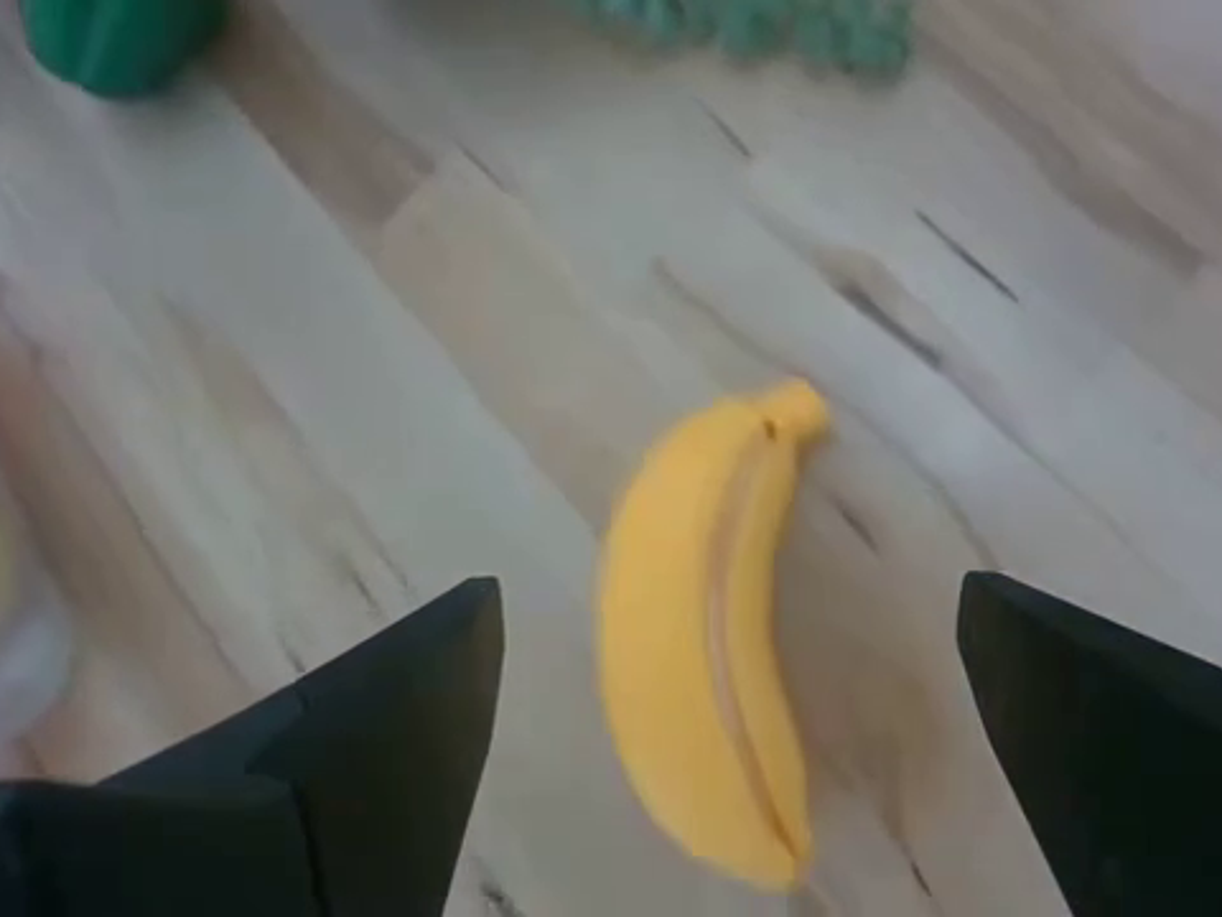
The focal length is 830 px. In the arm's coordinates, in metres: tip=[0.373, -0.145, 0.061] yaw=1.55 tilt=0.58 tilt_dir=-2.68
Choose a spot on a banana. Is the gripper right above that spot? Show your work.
Banana: pixel (693, 699)
Going straight down, the gripper lands at: (799, 597)
Error right in the image ≈ -0.016 m
Error up in the image ≈ -0.017 m
Image right, in the arm's axes = (cos(yaw), sin(yaw)) = (cos(1.55), sin(1.55)) = (0.021, 1.000)
Image up, in the arm's axes = (-sin(yaw), cos(yaw)) = (-1.000, 0.021)
Move = error right * image right + error up * image up = -0.016 * (0.021, 1.000) + (-0.017) * (-1.000, 0.021) = (0.017, -0.016) m
Goal = tip + move = (0.373, -0.145) + (0.017, -0.016) = (0.390, -0.161) m
Length of the move = sqrt(0.017^2 + (-0.016)^2) = 0.023 m
Lined up (within 0.02 m)? 0.023 >= 0.02, so no
